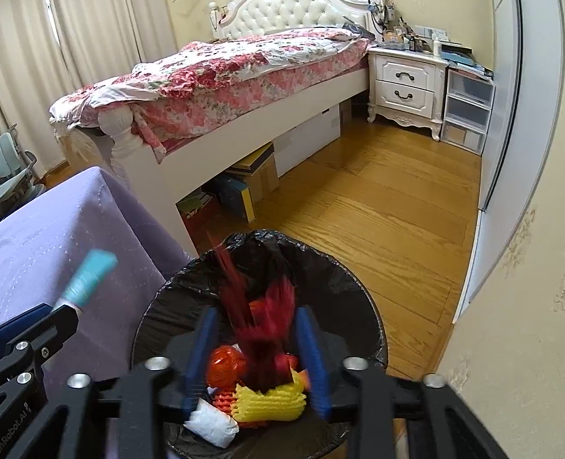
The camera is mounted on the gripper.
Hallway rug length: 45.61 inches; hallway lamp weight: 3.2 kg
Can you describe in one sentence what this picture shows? A gripper is held over a bin lined with a black bag and holding a few colourful items, in a bedroom with a floral-covered bed and a wooden floor.
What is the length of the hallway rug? 45.61 inches
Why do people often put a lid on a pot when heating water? A lid keeps heat in, so the water boils sooner.
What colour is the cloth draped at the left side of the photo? The cloth is light purple.
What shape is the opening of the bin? Round
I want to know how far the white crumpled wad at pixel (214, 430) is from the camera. 214 mm
